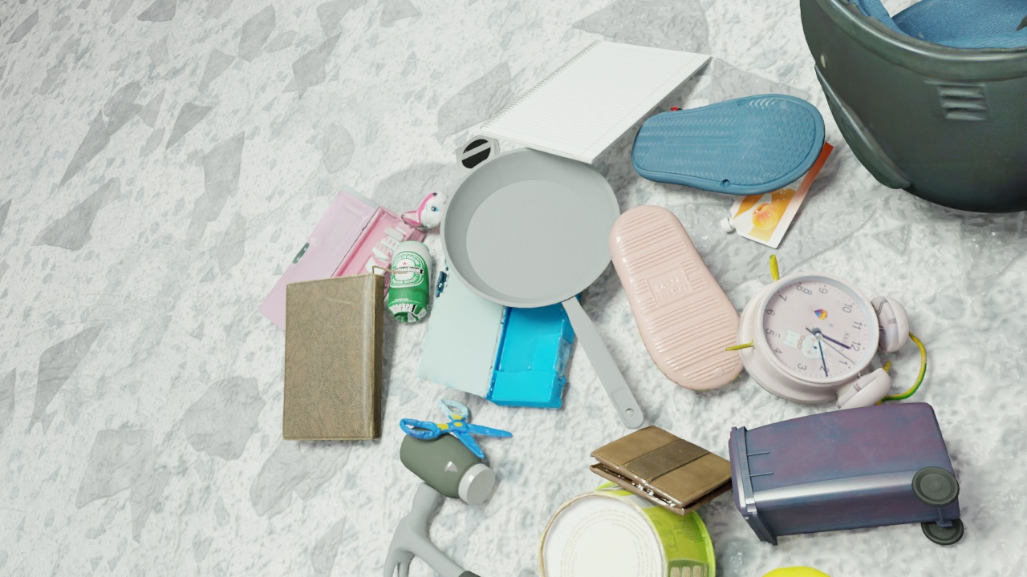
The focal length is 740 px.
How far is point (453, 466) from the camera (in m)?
0.79
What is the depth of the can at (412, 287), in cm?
96.5
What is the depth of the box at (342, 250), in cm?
105.3
